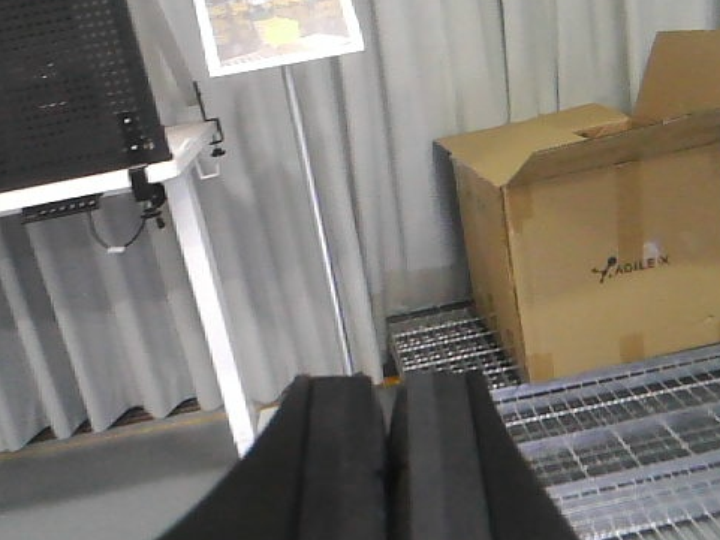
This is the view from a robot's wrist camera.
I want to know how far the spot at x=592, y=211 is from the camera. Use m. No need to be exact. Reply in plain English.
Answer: Approximately 1.5 m.
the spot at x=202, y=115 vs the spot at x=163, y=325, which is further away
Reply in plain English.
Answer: That's the spot at x=163, y=325.
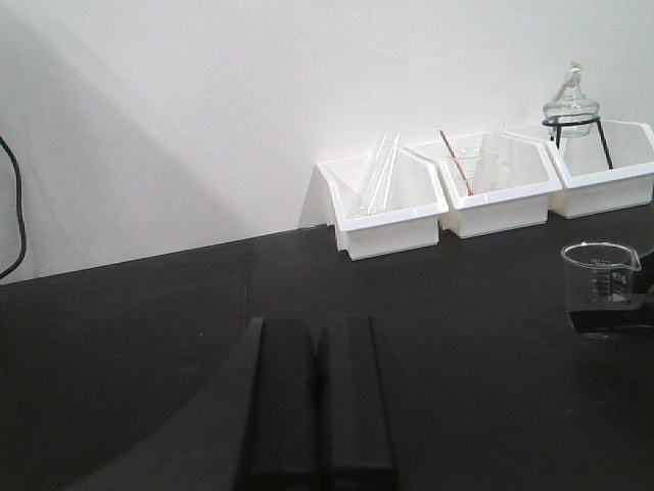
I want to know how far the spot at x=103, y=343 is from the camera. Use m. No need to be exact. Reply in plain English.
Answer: Approximately 0.6 m.
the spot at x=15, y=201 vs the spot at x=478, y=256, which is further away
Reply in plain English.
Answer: That's the spot at x=15, y=201.
